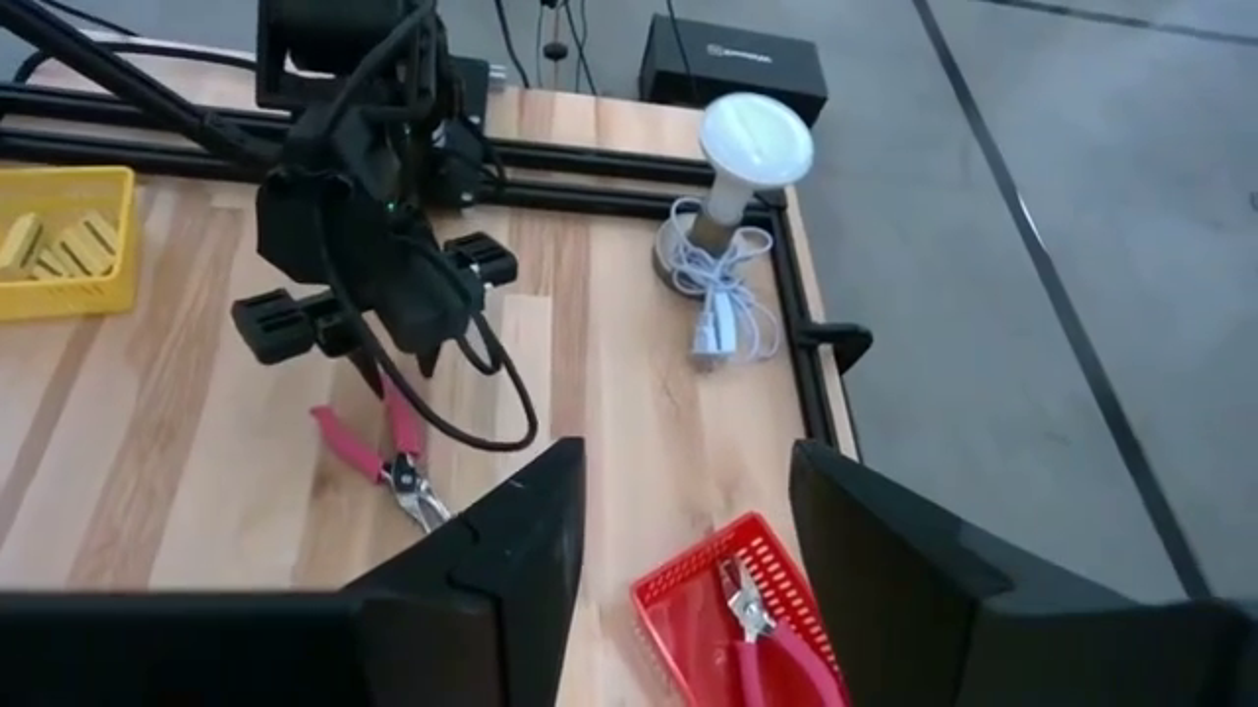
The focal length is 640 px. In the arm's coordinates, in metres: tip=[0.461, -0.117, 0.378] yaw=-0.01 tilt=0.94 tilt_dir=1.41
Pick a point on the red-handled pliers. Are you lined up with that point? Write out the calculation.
Red-handled pliers: pixel (740, 588)
Going straight down, the gripper lands at: (527, 684)
Gap right in the image ≈ 0.147 m
Gap up in the image ≈ 0.063 m
Image right, in the arm's axes = (cos(yaw), sin(yaw)) = (cos(-0.01), sin(-0.01)) = (1.000, -0.010)
Image up, in the arm's axes = (-sin(yaw), cos(yaw)) = (0.010, 1.000)
Move = gap right × image right + gap up × image up = 0.147 × (1.000, -0.010) + 0.063 × (0.010, 1.000) = (0.148, 0.062) m
Target = tip + move = (0.461, -0.117) + (0.148, 0.062) = (0.609, -0.055) m
Length of the move = √(0.148² + 0.062²) = 0.160 m
Lined up (within 0.02 m)? 0.160 ≥ 0.02, so no
